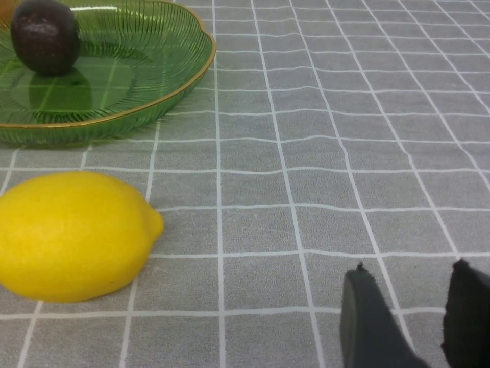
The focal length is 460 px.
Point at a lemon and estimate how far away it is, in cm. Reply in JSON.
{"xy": [65, 234], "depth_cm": 21.1}
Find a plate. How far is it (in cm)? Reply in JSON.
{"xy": [147, 44], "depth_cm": 44.9}
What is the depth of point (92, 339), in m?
0.229
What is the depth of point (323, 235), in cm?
28.4
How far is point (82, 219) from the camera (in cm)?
21.4
